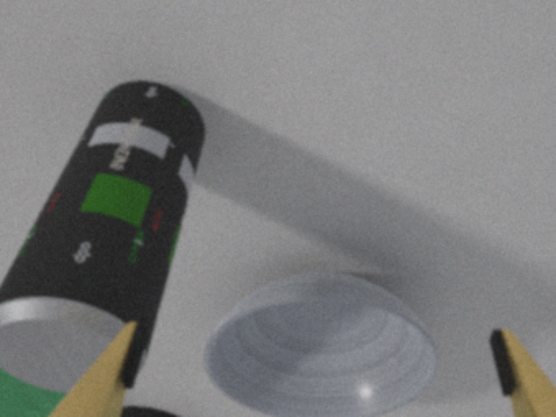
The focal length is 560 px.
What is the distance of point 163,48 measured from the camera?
256mm

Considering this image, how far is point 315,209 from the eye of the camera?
0.321m

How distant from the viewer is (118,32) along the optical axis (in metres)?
0.252

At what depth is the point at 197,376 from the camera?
46.0cm

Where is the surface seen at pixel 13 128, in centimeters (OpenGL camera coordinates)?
(-13.5, 4.1, -29.4)

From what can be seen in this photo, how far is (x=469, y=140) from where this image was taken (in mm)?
280

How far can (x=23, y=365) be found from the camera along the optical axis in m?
0.193

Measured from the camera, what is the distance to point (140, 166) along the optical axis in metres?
0.223

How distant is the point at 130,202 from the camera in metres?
0.209

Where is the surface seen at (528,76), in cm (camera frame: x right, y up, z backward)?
(11.8, 6.2, -25.2)

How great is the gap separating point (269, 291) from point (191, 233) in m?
0.062

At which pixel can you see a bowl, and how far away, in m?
[322, 350], 0.410 m

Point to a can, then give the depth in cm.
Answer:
(99, 238), 19.3 cm
